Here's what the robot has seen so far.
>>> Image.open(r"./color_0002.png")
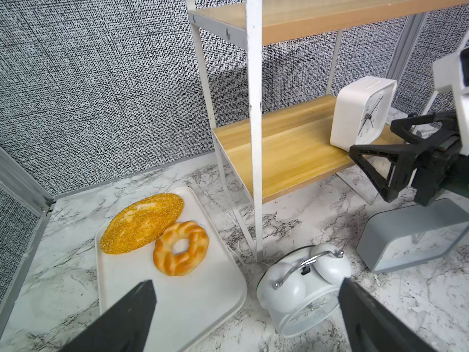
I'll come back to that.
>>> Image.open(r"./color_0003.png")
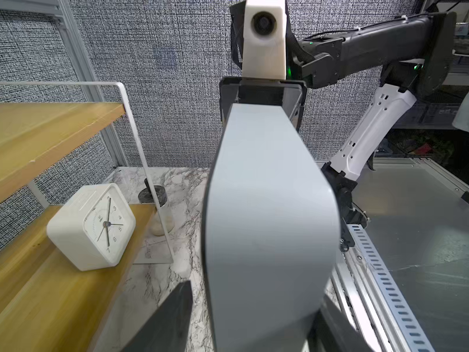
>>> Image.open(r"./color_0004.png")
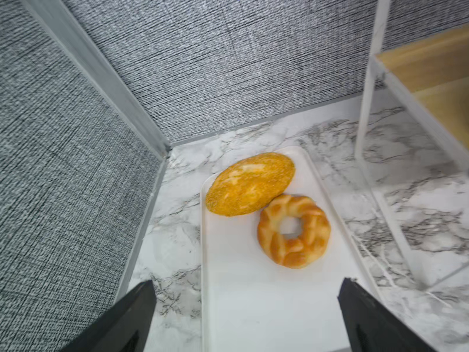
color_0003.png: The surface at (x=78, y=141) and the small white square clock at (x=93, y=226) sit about ten centimetres from each other.
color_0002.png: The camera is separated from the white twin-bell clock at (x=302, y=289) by twenty-one centimetres.
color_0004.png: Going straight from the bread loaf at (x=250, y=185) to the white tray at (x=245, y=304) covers fifteen centimetres.
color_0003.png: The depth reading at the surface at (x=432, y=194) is sixty-two centimetres.
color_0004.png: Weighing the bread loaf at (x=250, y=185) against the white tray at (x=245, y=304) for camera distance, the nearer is the white tray.
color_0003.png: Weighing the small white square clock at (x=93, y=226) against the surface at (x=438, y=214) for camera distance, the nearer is the small white square clock at (x=93, y=226).
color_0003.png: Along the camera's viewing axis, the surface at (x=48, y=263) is twenty-eight centimetres out.
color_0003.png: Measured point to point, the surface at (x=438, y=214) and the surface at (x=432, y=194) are ten centimetres apart.
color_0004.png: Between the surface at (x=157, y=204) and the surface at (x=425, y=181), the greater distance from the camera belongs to the surface at (x=157, y=204).
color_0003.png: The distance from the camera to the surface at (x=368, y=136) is forty-one centimetres.
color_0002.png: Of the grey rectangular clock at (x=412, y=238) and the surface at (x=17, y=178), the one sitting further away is the surface at (x=17, y=178).
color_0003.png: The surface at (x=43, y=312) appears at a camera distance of twenty-three centimetres.
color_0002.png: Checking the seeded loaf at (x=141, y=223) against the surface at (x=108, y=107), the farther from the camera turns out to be the surface at (x=108, y=107).
